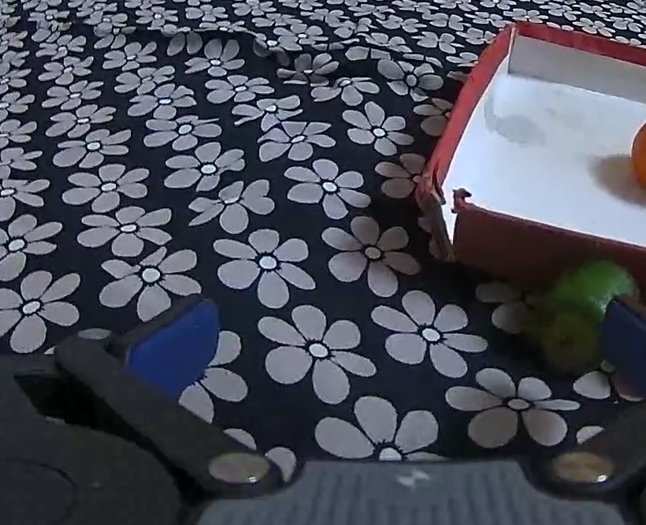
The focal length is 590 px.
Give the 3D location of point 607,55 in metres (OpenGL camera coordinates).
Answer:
(0.170, 0.121, -0.307)

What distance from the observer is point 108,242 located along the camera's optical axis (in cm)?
21.1

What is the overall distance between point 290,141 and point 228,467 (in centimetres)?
22.0

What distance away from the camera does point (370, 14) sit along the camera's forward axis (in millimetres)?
419

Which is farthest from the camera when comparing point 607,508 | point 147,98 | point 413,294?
point 147,98

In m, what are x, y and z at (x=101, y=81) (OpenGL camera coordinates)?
(-0.136, 0.102, -0.324)

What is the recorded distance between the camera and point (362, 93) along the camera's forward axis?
29.9cm

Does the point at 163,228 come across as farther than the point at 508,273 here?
Yes

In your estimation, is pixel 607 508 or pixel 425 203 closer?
pixel 607 508

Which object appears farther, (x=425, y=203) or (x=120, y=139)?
(x=120, y=139)

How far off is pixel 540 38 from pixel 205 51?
8.22 inches

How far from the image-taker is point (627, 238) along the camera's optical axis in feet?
0.741

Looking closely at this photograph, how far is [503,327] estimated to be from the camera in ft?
0.639

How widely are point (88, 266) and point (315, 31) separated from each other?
0.264 metres

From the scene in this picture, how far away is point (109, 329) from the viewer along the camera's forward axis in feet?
0.577

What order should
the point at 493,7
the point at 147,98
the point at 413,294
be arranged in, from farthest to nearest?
the point at 493,7
the point at 147,98
the point at 413,294

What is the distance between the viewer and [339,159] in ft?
0.862

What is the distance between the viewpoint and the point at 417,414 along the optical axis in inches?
6.25

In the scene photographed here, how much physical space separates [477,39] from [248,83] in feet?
0.590

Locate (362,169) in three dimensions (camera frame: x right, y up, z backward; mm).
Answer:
(18, 41, -259)

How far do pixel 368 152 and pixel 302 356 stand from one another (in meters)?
0.126

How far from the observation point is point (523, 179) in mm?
256

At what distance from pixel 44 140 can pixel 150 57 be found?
0.366 feet
